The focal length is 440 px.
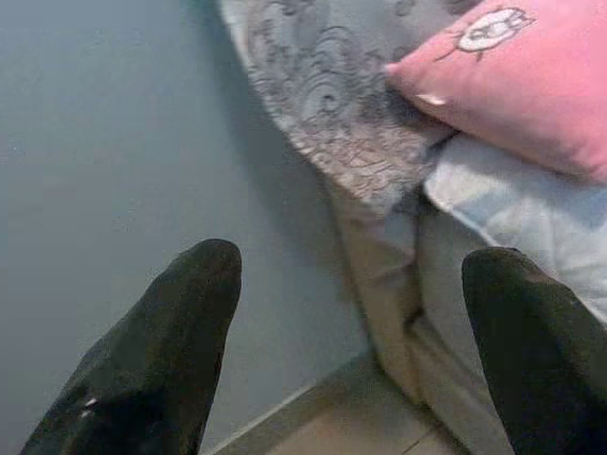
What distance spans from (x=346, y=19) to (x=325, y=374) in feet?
2.440

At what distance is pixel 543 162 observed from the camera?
43.4 centimetres

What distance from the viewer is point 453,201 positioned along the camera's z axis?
1.736ft

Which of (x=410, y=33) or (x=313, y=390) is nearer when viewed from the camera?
(x=410, y=33)

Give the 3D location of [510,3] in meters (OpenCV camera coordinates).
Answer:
(0.249, -0.270, 0.506)

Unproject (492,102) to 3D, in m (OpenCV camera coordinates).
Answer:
(0.201, -0.134, 0.453)

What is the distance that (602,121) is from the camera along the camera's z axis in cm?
39.2

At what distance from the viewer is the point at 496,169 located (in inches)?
19.97

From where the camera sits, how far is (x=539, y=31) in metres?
0.451

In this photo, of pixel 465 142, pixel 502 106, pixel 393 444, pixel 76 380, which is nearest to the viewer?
pixel 76 380

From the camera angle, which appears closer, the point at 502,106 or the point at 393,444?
the point at 502,106

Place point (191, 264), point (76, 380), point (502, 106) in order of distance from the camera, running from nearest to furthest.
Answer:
1. point (76, 380)
2. point (191, 264)
3. point (502, 106)

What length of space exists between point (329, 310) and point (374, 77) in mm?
509

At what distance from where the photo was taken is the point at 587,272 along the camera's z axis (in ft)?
1.341

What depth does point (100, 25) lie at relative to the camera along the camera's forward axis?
535 mm

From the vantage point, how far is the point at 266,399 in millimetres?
927

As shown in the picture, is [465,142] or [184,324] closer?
[184,324]

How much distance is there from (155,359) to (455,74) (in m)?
0.501

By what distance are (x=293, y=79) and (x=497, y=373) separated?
19.12 inches

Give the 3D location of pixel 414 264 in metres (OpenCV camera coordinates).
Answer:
(0.173, 0.057, 0.677)

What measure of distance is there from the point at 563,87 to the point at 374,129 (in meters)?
0.228

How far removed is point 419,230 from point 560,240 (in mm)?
209

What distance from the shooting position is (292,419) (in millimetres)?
988
